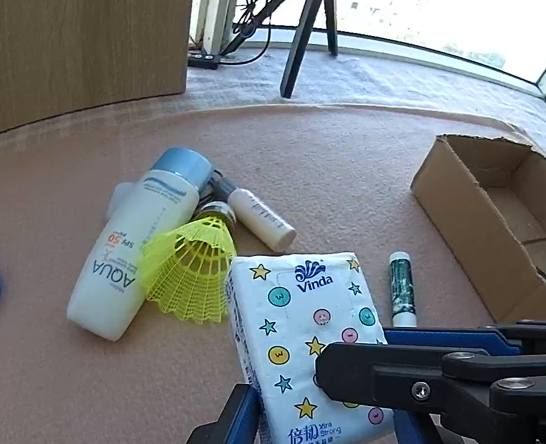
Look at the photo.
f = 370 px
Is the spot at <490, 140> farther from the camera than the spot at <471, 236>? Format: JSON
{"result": true}

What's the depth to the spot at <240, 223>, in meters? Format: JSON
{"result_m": 0.263}

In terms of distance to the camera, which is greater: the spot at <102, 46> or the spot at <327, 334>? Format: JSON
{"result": "spot at <102, 46>"}

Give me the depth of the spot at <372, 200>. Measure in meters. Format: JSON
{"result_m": 0.309}

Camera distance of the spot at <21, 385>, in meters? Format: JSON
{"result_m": 0.159}

